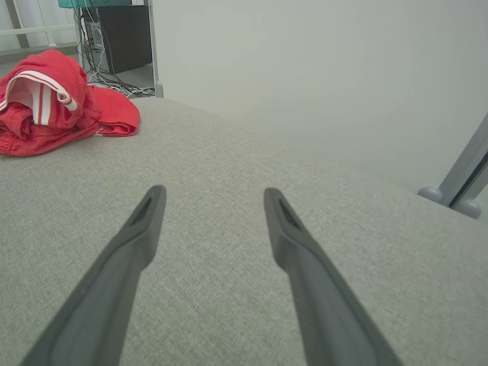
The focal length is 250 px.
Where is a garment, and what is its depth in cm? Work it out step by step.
Position in the image: (39, 111)
Edges: (26, 58), (45, 151)
Size in pixels = sqrt((45 - 26)^2 + (151 - 58)^2) = 95 px
Actual size: about 11.2 cm
Distance from the camera = focal length * actual size / size in pixels = 250 * 11.2 / 95 = 29.5 cm
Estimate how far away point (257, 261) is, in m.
0.19
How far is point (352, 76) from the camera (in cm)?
52.9
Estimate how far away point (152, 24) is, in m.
0.91
